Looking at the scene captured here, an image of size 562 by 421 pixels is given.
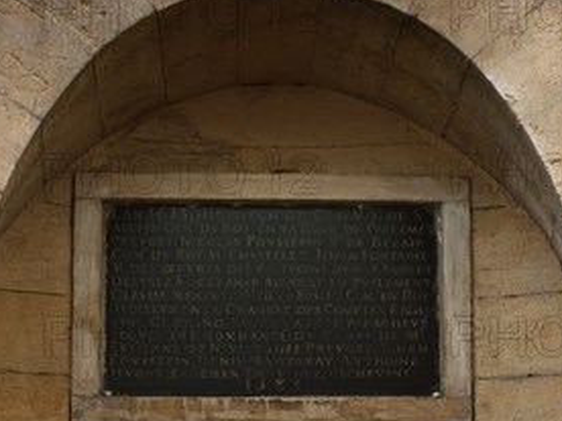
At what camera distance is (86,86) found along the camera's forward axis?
5245 millimetres

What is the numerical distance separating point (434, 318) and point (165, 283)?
115cm

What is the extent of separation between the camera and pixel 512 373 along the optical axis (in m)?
5.63

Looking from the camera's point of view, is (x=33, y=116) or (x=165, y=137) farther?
(x=165, y=137)

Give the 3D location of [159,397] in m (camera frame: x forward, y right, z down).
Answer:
(5.55, -0.50, 0.78)

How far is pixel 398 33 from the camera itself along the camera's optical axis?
5384 millimetres

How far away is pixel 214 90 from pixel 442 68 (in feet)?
3.62

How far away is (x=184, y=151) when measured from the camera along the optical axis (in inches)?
232

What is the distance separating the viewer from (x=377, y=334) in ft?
18.6

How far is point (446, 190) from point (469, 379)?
2.71 ft

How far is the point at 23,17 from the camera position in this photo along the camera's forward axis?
4.96 meters

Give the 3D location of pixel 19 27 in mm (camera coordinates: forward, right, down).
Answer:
(4939, -965, -676)

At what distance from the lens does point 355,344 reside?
18.6 feet

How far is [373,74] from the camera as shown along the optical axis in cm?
575

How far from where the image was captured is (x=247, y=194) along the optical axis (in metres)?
5.78

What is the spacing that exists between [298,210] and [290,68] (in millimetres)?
624

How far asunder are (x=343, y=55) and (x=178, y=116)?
790mm

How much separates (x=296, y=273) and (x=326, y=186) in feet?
1.34

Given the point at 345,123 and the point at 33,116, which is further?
the point at 345,123

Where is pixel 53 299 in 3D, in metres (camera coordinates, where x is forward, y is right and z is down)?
(5.63, -0.96, 0.38)
